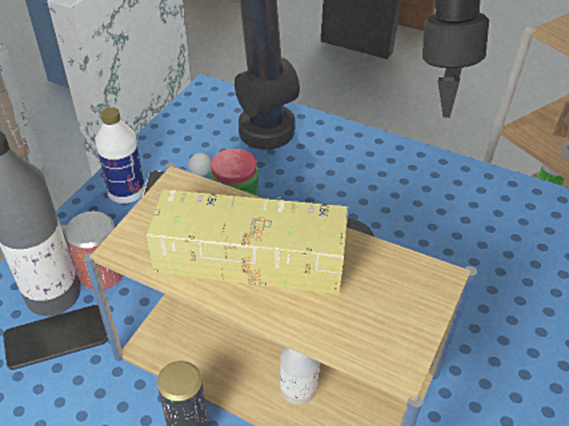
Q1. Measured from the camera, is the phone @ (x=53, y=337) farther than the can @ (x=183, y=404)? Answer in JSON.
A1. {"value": true}

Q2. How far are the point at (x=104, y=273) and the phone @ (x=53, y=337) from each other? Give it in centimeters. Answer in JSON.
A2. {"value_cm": 12.1}

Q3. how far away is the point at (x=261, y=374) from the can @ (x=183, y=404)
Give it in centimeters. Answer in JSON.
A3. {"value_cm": 18.3}

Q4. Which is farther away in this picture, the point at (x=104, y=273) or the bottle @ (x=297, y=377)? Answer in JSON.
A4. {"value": "point at (x=104, y=273)"}

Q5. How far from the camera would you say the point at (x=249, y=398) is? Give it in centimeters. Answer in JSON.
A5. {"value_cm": 89.3}

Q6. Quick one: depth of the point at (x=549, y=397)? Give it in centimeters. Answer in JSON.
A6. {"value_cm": 92.0}

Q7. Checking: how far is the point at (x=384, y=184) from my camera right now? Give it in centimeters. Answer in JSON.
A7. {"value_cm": 119.9}

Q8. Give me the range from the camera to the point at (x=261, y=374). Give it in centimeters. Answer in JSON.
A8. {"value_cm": 91.9}

